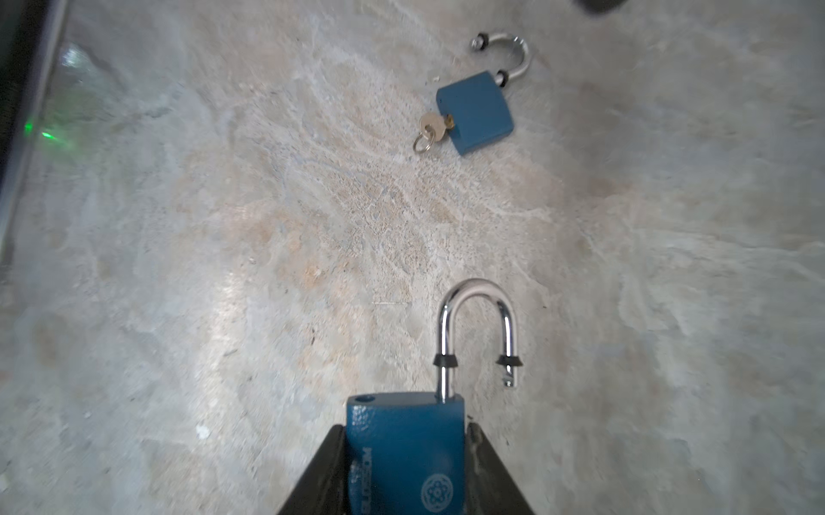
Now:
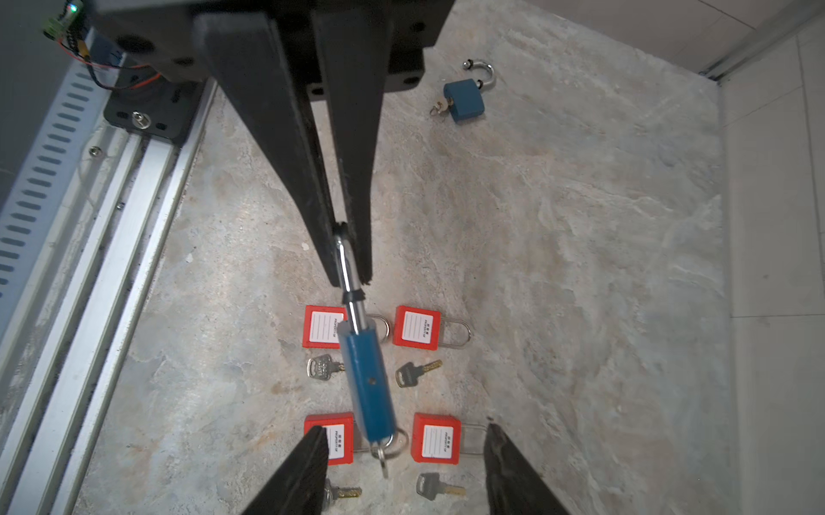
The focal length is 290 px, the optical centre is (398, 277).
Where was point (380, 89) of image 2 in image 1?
moved
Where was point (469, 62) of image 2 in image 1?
[482, 38]
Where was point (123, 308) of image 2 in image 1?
out of view
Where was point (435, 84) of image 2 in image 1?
[420, 90]
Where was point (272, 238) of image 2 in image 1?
[144, 425]
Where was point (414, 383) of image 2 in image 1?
out of view
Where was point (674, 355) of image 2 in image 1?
out of view
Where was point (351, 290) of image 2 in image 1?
moved
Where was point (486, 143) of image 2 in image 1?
[518, 186]
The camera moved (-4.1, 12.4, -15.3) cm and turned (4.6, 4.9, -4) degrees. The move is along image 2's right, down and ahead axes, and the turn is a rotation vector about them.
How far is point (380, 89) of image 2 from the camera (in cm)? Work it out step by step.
In image 1: it moved, so can't triangulate
Depth ≈ 8.0 cm
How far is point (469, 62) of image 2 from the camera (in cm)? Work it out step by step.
In image 1: (482, 38)
Lens distortion: small, but non-square pixels can throw off triangulation
Depth ≈ 38.4 cm
